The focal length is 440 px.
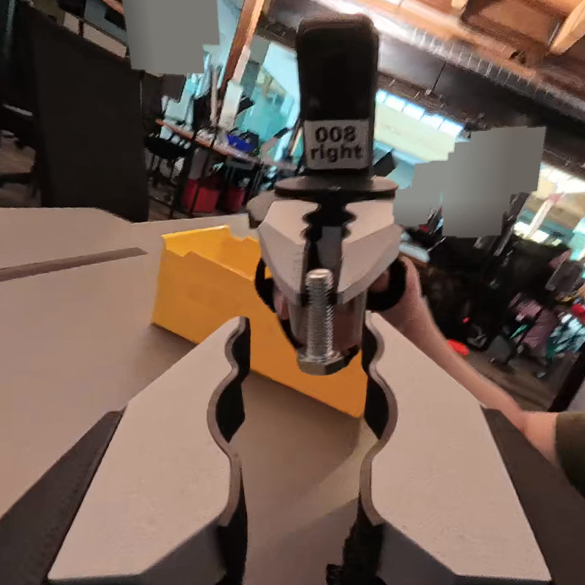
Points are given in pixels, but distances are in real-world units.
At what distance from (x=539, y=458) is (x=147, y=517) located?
0.229 ft

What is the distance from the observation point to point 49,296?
0.485 m

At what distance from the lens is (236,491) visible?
72mm

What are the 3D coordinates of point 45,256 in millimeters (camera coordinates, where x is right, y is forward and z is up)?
(-307, 580, 36)

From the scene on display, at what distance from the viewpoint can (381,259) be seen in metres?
0.183

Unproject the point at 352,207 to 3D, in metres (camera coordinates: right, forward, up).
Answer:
(0.031, 0.230, 0.039)

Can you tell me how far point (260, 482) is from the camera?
0.329m

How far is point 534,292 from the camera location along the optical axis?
167.46 inches

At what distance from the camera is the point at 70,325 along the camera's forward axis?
1.454 ft

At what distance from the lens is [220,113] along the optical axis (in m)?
3.695

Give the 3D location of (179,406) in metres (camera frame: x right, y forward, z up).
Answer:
(-0.024, 0.093, -0.025)

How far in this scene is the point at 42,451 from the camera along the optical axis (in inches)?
11.06

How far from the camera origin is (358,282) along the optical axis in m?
0.166
